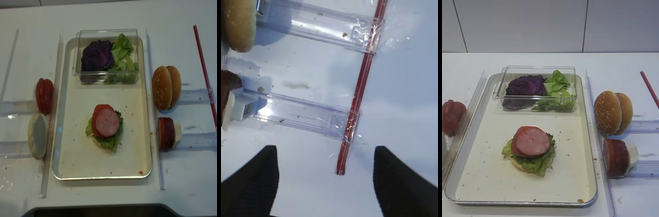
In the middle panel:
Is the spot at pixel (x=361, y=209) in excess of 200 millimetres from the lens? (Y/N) Y
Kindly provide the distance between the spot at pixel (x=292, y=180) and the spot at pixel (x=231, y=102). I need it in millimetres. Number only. 129
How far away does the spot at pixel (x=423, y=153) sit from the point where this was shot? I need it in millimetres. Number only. 276
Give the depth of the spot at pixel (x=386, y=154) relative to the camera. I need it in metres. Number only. 0.105
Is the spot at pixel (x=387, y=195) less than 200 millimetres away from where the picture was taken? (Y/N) Y
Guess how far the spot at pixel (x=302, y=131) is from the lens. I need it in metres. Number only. 0.273
